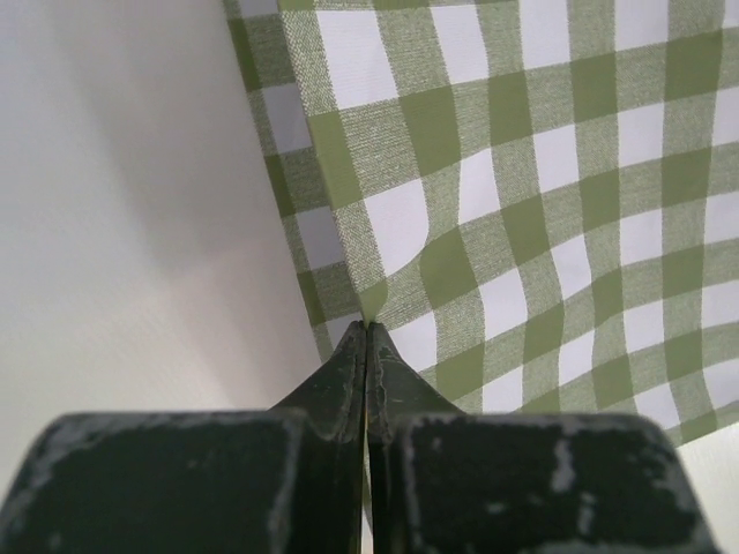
From the viewpoint of this photo, the point at [371, 184] is 150 mm away.
The distance from the camera to the point at [631, 274] is 221 mm.
Relative to the camera, the point at [596, 386] sits at a depth of 236 mm.
The vector from the point at [631, 274] to the point at [371, 184] has a length of 149 mm.
When the point at [122, 104] and the point at [118, 386] are compared by camera distance, the farther is the point at [118, 386].
The point at [505, 229] is farther from the camera than the point at [400, 274] by 25 mm.
The real-world distance between the point at [118, 386] and the point at [505, 229] is approximately 180 mm.
